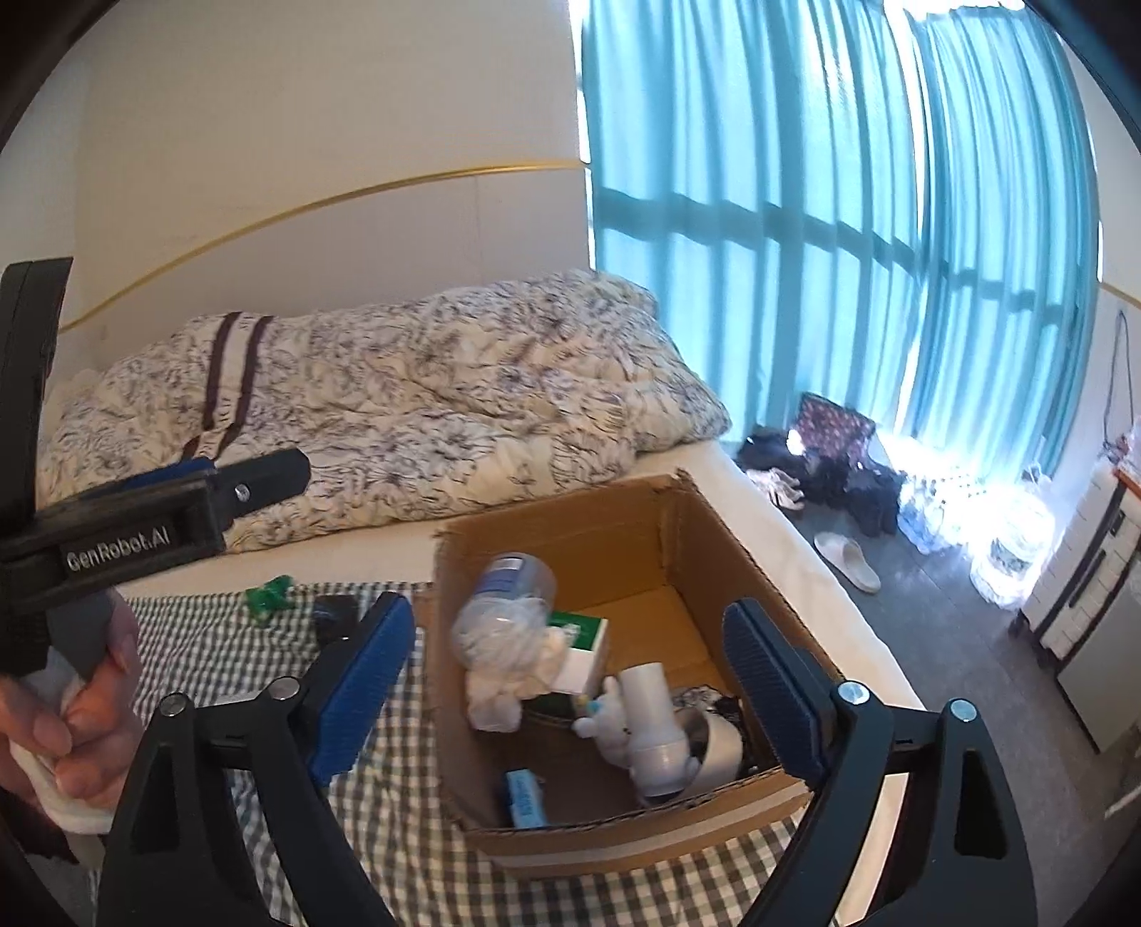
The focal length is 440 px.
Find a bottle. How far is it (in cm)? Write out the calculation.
Location: (500, 625)
Edge pixels: (465, 603), (545, 623)
Apparent size = √((545 - 465)² + (623 - 603)²) = 82 px
Physical size ≈ 5.6 cm
Depth = focal length × physical size / apparent size = 440 × 5.6 / 82 = 30.0 cm
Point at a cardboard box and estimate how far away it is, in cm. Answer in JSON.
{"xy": [643, 555], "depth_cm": 42.8}
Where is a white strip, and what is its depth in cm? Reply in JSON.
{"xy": [691, 831], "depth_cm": 17.7}
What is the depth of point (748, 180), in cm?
115.3
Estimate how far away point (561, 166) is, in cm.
103.8
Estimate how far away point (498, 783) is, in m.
0.270
